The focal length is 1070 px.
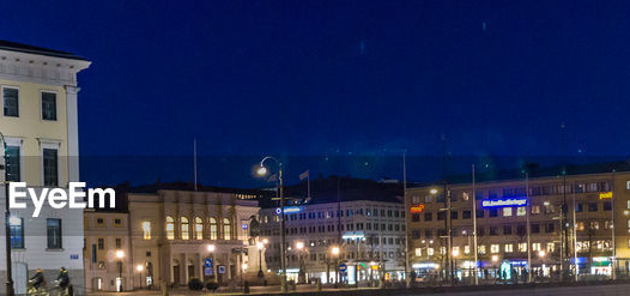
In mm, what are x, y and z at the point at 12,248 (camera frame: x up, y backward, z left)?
(-5753, -59957, 17326)

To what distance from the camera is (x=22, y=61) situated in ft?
201

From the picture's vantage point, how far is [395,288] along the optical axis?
2958 inches

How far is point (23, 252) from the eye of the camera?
59.8m

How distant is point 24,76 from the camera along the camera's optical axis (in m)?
61.3

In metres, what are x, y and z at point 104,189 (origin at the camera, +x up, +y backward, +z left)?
(-2.86, -72.40, 14.41)

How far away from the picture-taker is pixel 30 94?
202 ft

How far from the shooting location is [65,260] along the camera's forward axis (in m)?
61.9

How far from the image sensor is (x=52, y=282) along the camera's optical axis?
199ft

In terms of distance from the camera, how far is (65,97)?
208ft

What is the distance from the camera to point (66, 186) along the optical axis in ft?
206

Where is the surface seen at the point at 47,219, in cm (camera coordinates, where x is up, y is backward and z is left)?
(-419, -6141, 1565)
